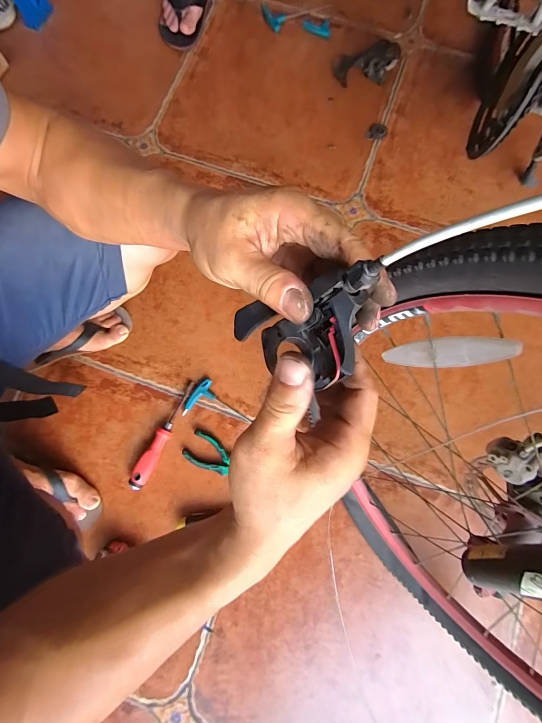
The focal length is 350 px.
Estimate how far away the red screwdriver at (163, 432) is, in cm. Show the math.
Edge pixels: (189, 382), (135, 491)
Real size parallel to the image plane ~ 22.6 cm
Size in the image = sqrt((189 - 135)**2 + (491 - 382)**2) = 122 px
Distance = focal length * real size / size in the image = 350 * 22.6 / 122 = 64.8 cm
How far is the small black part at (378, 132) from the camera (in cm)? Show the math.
Edge pixels: (366, 131), (387, 131)
Real size parallel to the image plane ~ 4.7 cm
Size in the image = 387 - 366 = 21 px
Distance = focal length * real size / size in the image = 350 * 4.7 / 21 = 78.3 cm
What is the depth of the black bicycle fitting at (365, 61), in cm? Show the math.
Edge pixels: (334, 78), (401, 50)
Real size parallel to the image plane ~ 16.7 cm
Size in the image = sqrt((401 - 334)**2 + (78 - 50)**2) = 73 px
Distance = focal length * real size / size in the image = 350 * 16.7 / 73 = 80.1 cm
